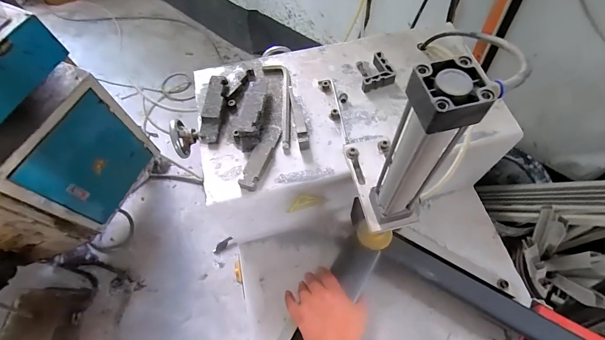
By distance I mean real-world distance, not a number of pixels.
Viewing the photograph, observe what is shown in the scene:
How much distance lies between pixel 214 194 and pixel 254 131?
0.109m

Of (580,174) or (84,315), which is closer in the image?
(580,174)

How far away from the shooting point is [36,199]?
2.934ft

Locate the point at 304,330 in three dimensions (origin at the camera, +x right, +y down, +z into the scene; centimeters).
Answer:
(0.4, 23.8, 47.9)

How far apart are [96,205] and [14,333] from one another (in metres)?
0.596

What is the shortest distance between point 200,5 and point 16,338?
1.780 m

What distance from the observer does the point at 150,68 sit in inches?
75.51

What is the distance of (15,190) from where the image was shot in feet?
2.735

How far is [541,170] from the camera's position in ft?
3.658

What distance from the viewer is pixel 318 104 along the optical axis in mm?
534

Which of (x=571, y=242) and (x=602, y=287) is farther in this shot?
(x=571, y=242)

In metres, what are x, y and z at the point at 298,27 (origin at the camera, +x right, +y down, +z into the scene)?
(-0.018, -0.692, 1.551)

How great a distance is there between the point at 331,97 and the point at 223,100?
175mm

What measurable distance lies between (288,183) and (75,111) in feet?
2.458

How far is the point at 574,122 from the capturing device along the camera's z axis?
1029mm

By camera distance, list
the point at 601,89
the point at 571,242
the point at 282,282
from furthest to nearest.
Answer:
the point at 571,242 > the point at 601,89 > the point at 282,282

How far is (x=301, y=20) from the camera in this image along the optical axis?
1496 millimetres

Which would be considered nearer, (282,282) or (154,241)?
(282,282)

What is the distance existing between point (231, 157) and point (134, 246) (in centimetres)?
106.8

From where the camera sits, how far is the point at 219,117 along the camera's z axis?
50.4 cm

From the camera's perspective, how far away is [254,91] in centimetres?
51.7

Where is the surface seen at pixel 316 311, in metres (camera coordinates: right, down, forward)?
(0.022, 0.209, 0.478)

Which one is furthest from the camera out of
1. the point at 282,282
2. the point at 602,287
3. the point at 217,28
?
the point at 217,28
